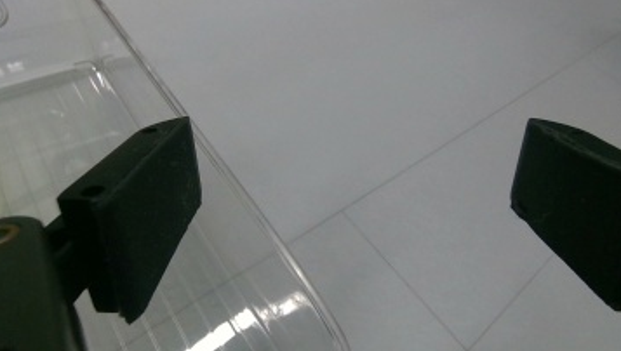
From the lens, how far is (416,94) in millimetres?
279

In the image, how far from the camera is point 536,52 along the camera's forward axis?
33.9 centimetres

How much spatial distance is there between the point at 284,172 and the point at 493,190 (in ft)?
0.430

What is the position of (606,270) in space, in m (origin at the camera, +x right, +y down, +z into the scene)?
(0.057, 0.018, 0.069)

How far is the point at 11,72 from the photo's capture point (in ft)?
0.799

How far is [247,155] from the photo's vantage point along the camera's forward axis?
8.86 inches

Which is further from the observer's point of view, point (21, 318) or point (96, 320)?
point (96, 320)

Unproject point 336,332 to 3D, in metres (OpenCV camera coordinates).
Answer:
(0.012, 0.070, 0.168)

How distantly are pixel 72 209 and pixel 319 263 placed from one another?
0.136 meters

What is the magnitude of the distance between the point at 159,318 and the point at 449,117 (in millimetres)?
221

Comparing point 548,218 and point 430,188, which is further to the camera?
point 430,188

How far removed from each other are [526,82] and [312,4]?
199 mm

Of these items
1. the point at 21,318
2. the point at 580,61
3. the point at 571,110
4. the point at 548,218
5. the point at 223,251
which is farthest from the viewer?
the point at 580,61

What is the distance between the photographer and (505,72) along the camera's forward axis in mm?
313

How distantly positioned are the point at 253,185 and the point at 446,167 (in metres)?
0.122

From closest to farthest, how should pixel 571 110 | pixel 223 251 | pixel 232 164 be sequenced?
1. pixel 223 251
2. pixel 232 164
3. pixel 571 110

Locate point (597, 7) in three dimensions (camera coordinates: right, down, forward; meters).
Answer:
(0.339, -0.199, 0.421)

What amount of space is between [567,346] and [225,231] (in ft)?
0.585

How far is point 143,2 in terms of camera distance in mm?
310

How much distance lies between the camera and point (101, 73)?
9.90 inches

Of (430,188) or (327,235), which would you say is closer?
(327,235)

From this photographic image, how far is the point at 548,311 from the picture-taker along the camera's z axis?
0.613ft

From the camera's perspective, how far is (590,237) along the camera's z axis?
0.237 feet
